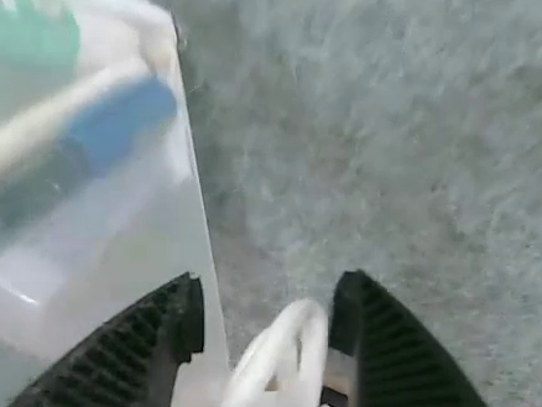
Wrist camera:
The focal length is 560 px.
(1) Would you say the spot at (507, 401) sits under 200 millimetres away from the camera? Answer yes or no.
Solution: No.
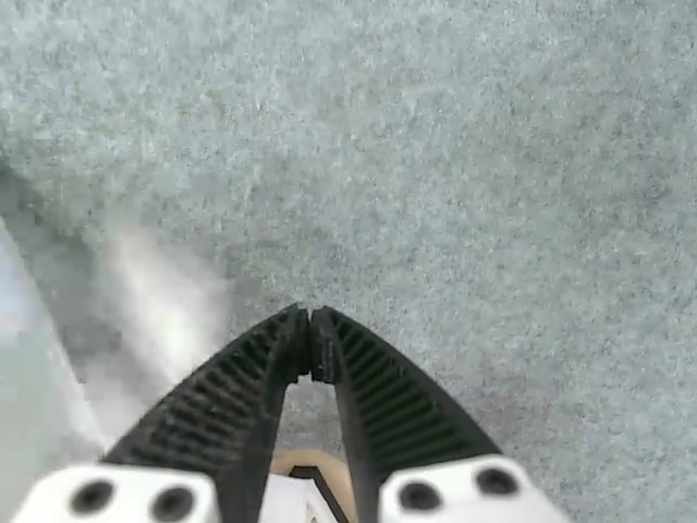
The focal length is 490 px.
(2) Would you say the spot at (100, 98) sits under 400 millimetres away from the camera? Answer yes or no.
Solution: Yes.
